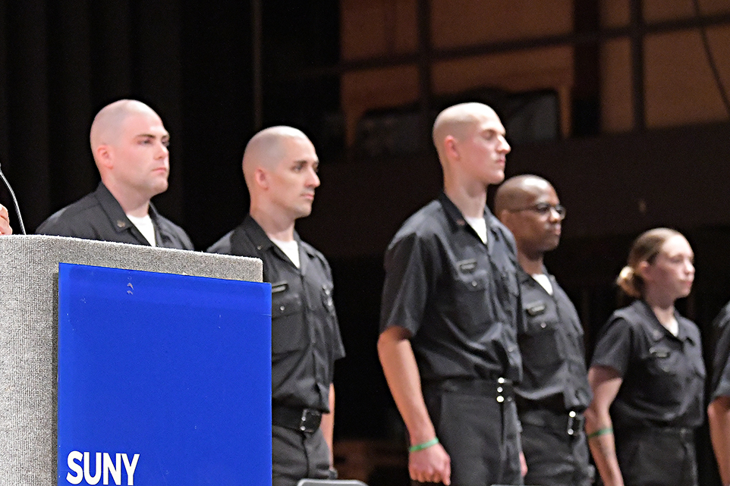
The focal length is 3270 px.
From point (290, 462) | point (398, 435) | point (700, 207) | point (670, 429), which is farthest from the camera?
point (398, 435)

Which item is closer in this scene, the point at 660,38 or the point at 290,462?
the point at 290,462

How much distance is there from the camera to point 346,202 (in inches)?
699

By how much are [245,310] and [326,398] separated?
425 cm

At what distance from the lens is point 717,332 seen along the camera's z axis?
9.46 m

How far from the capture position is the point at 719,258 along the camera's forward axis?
17543 millimetres

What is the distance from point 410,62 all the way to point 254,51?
330 cm

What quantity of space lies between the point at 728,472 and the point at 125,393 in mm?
6423

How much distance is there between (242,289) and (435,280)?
436 cm

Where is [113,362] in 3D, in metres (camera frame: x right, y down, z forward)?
(-0.22, 0.10, 2.83)

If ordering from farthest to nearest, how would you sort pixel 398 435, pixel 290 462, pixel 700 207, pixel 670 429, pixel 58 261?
pixel 398 435 > pixel 700 207 > pixel 670 429 > pixel 290 462 > pixel 58 261

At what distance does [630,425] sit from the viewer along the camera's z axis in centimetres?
939

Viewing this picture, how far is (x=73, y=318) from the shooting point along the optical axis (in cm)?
280

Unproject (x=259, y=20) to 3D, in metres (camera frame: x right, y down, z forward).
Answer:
(-0.55, -1.16, 17.07)

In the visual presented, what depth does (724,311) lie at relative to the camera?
31.2 ft

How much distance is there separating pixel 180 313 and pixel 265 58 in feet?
52.5

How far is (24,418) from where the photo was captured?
9.02 feet

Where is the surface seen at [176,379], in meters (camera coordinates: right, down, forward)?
(-0.17, 0.12, 2.93)

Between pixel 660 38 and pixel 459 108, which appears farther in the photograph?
pixel 660 38

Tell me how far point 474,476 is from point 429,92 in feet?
37.3

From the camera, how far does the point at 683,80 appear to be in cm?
1693

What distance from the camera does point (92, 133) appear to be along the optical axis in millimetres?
7262

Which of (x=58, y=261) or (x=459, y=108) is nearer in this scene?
(x=58, y=261)
